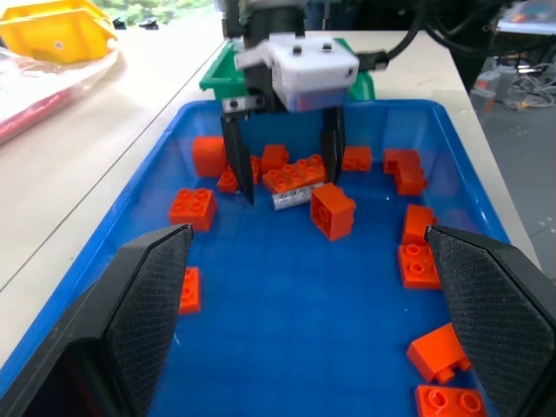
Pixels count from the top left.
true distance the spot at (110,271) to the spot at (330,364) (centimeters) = 16.2
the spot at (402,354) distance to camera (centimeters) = 19.5
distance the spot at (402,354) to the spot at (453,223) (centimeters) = 9.2
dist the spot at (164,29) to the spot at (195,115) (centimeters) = 53.7
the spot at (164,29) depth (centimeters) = 73.7
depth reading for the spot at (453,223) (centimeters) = 22.5
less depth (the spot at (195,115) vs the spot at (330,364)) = spot at (330,364)
